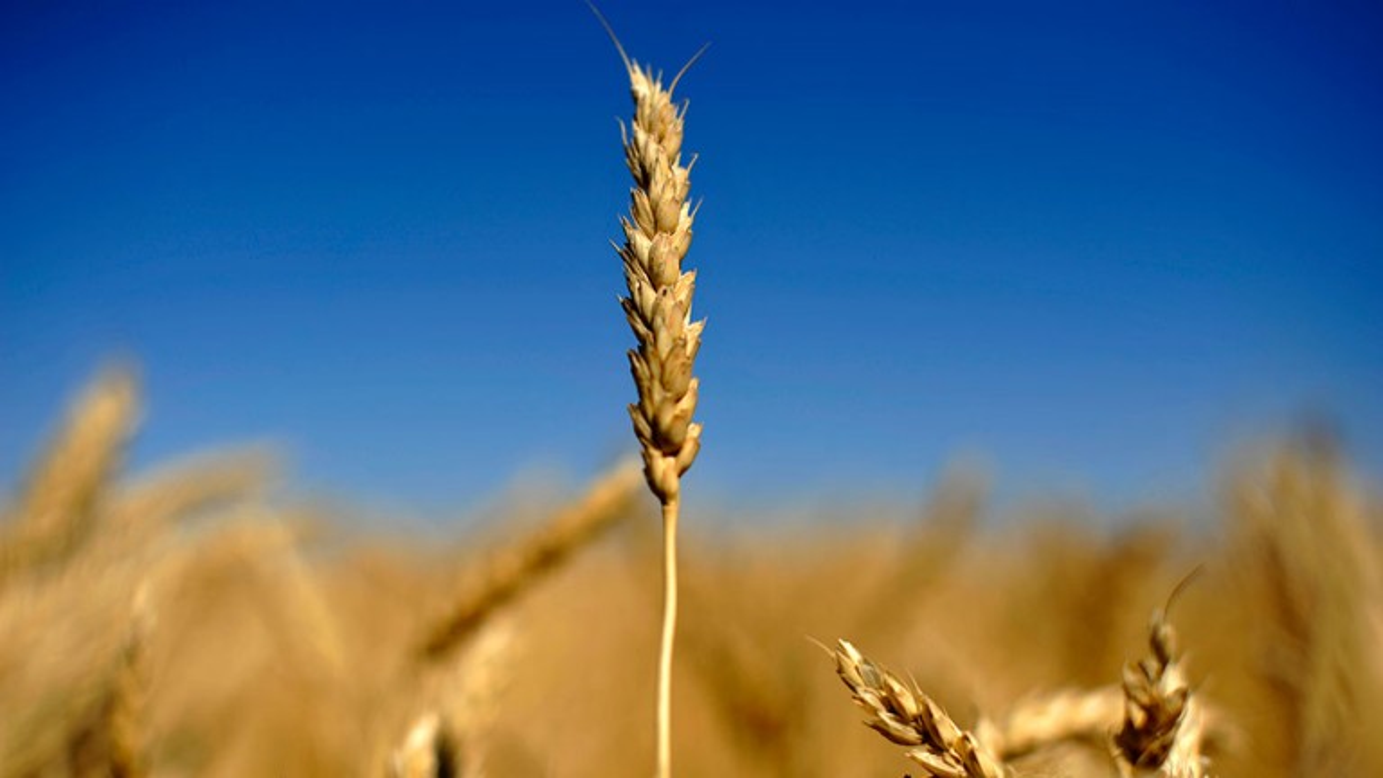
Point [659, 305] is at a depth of 10 in.
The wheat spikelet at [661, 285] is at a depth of 10 in.
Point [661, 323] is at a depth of 10 in.
